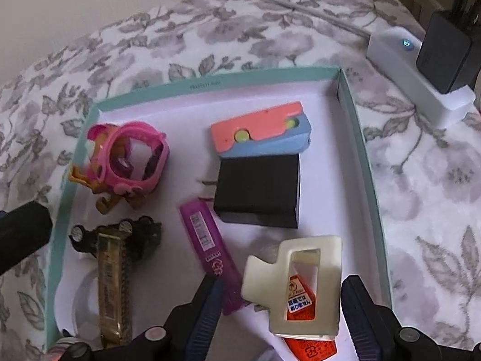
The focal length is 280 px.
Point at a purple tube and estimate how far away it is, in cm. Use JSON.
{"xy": [211, 250], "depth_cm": 16.9}
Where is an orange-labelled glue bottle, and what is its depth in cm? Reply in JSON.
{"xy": [311, 348], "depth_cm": 13.6}
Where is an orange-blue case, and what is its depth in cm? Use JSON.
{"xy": [261, 134], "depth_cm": 19.1}
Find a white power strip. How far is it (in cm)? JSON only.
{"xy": [420, 82], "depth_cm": 20.4}
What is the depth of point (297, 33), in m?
0.269
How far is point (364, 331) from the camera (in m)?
0.086
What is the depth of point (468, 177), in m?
0.194
